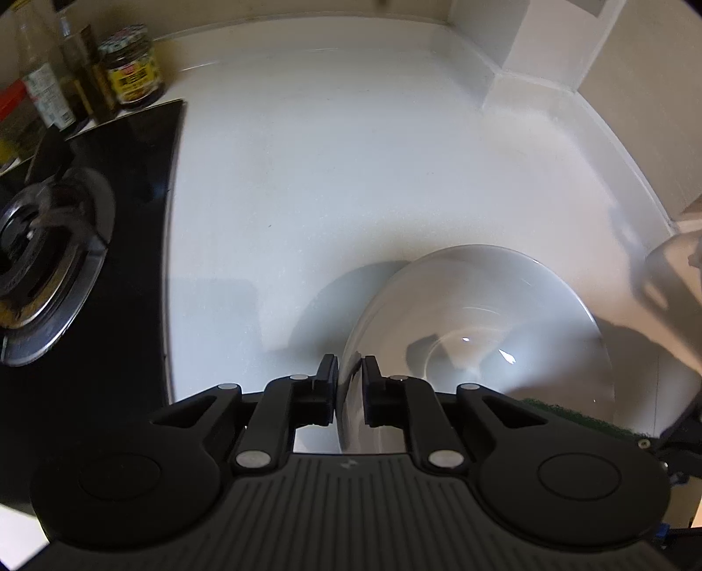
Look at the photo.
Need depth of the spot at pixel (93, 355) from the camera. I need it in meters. 0.179m
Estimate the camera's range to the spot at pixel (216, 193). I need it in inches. 9.9in
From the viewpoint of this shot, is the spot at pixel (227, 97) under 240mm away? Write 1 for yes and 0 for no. 0
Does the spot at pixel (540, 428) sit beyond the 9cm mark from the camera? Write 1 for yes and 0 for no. 0
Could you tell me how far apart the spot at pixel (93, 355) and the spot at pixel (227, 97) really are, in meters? 0.294m
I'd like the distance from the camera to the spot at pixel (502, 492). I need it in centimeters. 4.8cm
